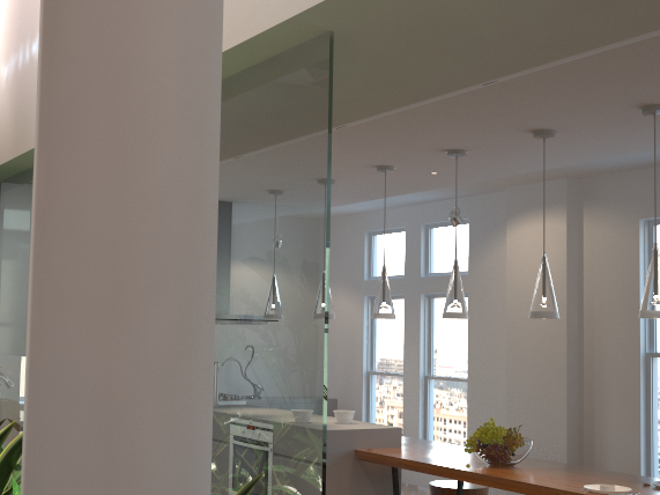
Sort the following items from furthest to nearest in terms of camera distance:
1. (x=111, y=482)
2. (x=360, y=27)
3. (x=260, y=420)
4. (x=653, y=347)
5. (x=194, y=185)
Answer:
(x=653, y=347)
(x=260, y=420)
(x=360, y=27)
(x=194, y=185)
(x=111, y=482)

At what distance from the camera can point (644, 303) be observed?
4.78 m

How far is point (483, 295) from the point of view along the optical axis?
919cm

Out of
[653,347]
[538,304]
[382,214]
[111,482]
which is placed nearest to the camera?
[111,482]

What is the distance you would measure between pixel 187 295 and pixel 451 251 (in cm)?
814

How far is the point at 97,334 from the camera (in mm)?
1644

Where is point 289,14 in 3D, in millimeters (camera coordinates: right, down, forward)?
(-108, -618, 2720)

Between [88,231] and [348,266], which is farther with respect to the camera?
[348,266]

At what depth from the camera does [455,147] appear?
598 centimetres

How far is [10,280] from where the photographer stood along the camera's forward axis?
5.47 m

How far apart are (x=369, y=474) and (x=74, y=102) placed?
17.1 feet

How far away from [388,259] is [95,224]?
353 inches

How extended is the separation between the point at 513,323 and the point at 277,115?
234 inches

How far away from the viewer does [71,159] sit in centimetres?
168

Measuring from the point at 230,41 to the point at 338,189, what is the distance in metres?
4.78

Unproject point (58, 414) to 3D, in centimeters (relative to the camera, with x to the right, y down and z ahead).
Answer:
(-44, 27, 165)

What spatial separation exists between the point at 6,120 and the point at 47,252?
12.3 feet

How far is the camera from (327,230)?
2.78m

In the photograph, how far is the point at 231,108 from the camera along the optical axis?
10.9 ft

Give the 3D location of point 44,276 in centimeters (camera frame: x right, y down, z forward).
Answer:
(-48, 5, 169)

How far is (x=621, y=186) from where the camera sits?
26.0ft

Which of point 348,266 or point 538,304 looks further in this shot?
point 348,266

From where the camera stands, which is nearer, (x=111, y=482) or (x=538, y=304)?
(x=111, y=482)
